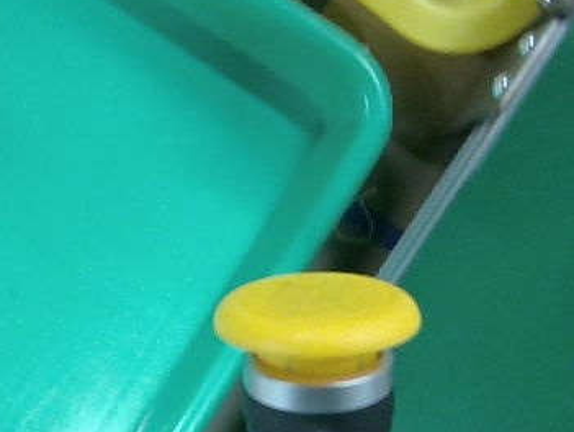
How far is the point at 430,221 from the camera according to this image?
0.851 ft

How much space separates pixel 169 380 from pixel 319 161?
107 mm

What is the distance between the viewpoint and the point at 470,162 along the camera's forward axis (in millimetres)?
260

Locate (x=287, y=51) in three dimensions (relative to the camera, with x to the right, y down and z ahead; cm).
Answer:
(0.0, -6.0, 28.3)

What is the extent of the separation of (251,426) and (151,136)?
183 millimetres

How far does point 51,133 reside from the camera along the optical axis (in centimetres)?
30.0

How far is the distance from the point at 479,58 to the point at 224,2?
0.338ft

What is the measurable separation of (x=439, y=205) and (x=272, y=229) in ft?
0.239

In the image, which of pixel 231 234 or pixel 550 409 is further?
pixel 231 234

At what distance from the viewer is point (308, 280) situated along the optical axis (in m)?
0.151

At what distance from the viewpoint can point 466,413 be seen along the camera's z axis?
0.248 metres

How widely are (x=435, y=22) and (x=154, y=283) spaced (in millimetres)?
149

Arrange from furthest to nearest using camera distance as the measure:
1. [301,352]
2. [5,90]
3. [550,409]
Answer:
[5,90], [550,409], [301,352]

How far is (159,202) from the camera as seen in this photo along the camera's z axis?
0.303 metres

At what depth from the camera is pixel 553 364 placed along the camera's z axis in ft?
0.819

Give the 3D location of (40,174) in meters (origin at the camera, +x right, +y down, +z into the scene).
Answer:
(-0.099, -0.017, 0.300)

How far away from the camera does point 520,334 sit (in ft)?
0.822

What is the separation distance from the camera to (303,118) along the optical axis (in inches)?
11.73

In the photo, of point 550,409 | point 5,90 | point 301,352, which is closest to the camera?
point 301,352

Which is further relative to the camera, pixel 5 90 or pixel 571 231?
pixel 5 90

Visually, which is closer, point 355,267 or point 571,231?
point 571,231

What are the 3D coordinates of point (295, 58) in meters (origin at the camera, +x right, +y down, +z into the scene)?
(0.003, -0.058, 0.284)

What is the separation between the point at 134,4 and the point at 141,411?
16.2 centimetres
